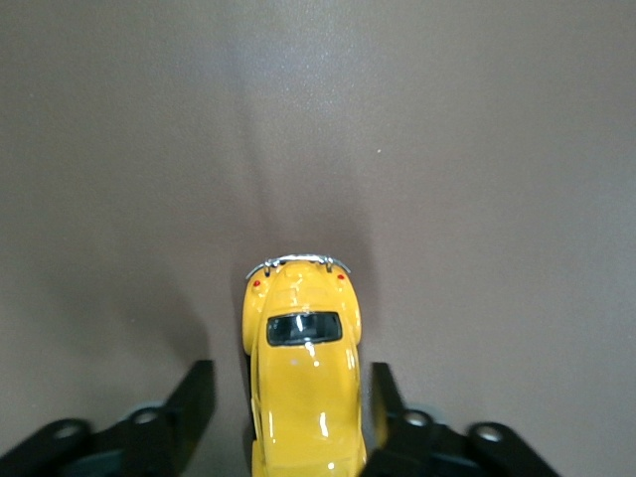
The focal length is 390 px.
Operator: is the tiny glossy yellow beetle car at (304, 389) further away than 7 centimetres from cam
Answer in JSON.
Robot: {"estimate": true}
Operator: Is the spot at (452, 259) less than 30 centimetres out from the lens? Answer in JSON.
Robot: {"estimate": true}
Operator: Which is closer to the camera if you compare the spot at (187, 381) and the spot at (494, 288)? Answer in JSON.
Robot: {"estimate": "spot at (187, 381)"}
Operator: Quick one: depth of the spot at (298, 219)? I need it in cm. Round it. Answer in JSON.
Robot: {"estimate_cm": 16}
Operator: between the spot at (72, 134) and the spot at (522, 421) which is further from camera
Answer in JSON.
Robot: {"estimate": "spot at (522, 421)"}
